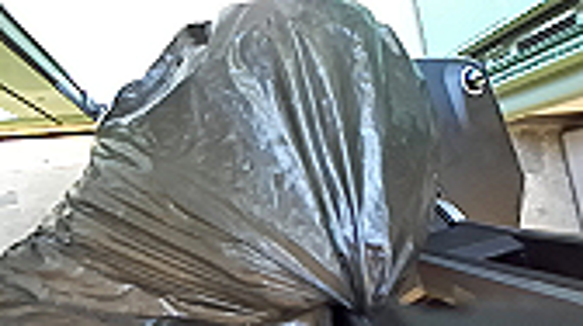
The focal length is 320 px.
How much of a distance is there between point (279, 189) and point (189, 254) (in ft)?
0.164

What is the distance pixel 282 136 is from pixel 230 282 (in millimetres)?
65

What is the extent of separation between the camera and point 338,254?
12.3cm

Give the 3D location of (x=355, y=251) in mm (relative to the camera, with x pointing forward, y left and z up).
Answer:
(123, -25, -35)

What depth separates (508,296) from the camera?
0.653 ft

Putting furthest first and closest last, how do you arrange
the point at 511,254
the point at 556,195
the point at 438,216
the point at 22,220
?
1. the point at 556,195
2. the point at 22,220
3. the point at 438,216
4. the point at 511,254

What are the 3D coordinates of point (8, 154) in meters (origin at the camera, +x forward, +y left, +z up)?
(0.674, 0.606, 0.019)

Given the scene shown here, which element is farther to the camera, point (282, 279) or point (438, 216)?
point (438, 216)

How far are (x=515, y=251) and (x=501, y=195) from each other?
34.5 cm

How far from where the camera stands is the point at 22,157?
69.3 cm

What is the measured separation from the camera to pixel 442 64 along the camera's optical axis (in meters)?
0.584

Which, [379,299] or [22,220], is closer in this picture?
[379,299]

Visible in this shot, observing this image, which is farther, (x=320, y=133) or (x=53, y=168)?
(x=53, y=168)

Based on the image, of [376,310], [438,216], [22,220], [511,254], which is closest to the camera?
[376,310]

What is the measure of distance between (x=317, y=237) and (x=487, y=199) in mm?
533

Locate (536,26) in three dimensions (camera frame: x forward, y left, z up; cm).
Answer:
(83.4, -65.0, 36.5)

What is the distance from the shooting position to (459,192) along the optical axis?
531 mm

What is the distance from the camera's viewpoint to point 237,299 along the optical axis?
13.3 centimetres

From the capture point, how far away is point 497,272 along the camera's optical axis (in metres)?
0.209

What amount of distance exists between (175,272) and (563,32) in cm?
104.0

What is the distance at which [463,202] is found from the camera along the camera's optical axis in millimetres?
527

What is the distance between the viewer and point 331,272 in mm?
122
